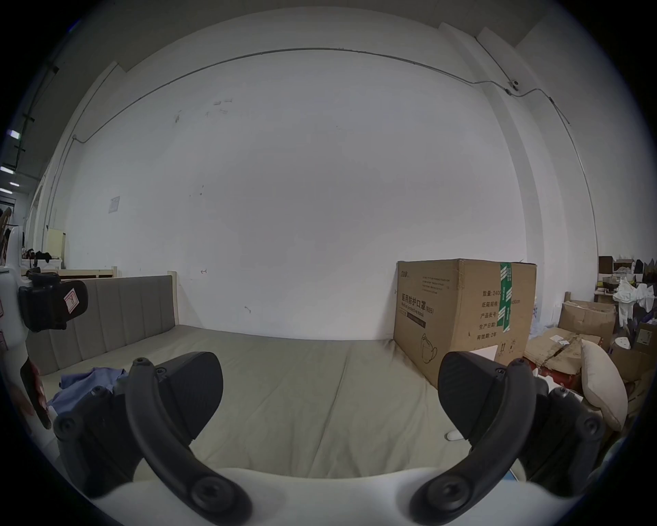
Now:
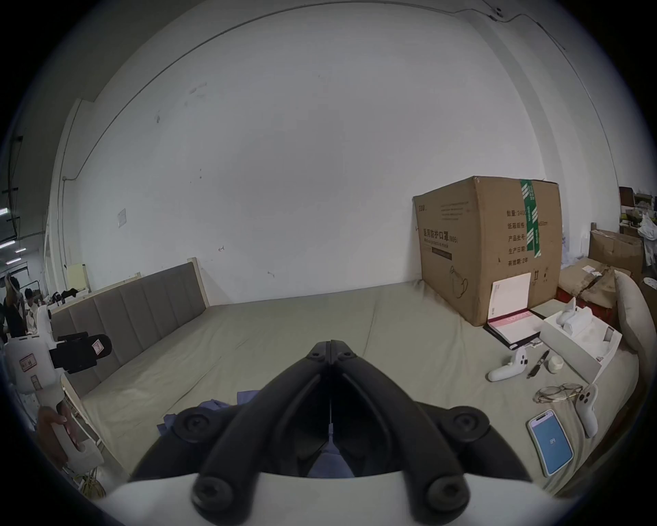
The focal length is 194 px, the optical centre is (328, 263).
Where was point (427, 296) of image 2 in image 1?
[397, 357]
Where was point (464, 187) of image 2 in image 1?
[448, 266]
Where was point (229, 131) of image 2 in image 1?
[240, 157]
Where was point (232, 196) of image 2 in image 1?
[227, 223]
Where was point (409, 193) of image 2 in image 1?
[394, 257]
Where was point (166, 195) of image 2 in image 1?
[162, 199]
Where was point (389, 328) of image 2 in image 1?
[357, 384]
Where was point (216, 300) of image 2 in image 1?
[187, 320]
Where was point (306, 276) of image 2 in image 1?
[281, 319]
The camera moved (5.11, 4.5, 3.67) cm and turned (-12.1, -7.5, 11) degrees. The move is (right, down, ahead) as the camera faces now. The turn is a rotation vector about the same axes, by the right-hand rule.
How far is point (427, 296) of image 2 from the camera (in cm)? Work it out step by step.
Match in image 1: (397, 357)
Lens distortion: too large to triangulate
Depth ~ 85.3 cm
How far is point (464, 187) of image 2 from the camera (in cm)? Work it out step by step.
Match in image 1: (448, 266)
Lens distortion: too large to triangulate
Depth ~ 50.2 cm
